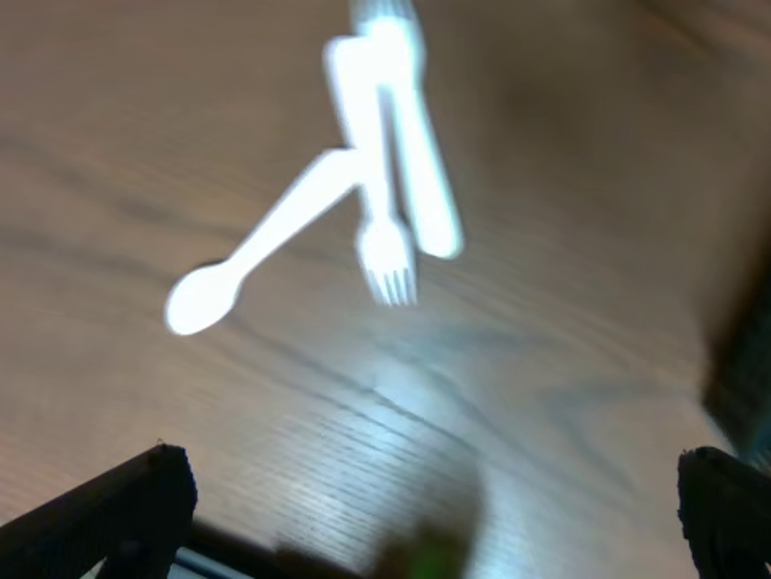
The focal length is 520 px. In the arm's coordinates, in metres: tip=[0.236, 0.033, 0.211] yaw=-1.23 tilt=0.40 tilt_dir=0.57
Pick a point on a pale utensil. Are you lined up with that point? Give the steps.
Pale utensil: pixel (204, 295)
Spot straight below the gripper: (462, 323)
Offset right in the picture ≈ -0.165 m
Offset up in the picture ≈ 0.014 m
Picture right, in the arm's axes = (cos(yaw), sin(yaw)) = (cos(-1.23), sin(-1.23)) = (0.334, -0.942)
Picture up, in the arm's axes = (-sin(yaw), cos(yaw)) = (0.942, 0.334)
Move = offset right * picture right + offset up * picture up = -0.165 * (0.334, -0.942) + 0.014 * (0.942, 0.334) = (-0.042, 0.160) m
New position = tip + move = (0.236, 0.033) + (-0.042, 0.160) = (0.194, 0.193) m
Length of the move = sqrt((-0.042)^2 + 0.160^2) = 0.165 m
Lined up (within 0.02 m)? 0.165 >= 0.02, so no
